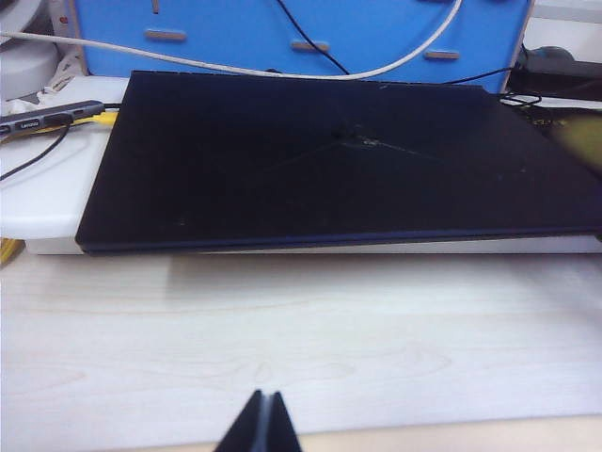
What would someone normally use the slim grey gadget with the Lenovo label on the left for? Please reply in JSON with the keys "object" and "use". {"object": "slim grey Lenovo hub", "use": "connecting several cables or devices to a computer"}
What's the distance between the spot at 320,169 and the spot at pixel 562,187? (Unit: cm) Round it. 18 cm
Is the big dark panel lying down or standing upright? It is lying down.
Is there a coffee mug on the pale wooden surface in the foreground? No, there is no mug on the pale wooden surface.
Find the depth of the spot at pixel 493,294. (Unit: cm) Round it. 33 cm
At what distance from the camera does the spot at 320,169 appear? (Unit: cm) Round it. 30 cm
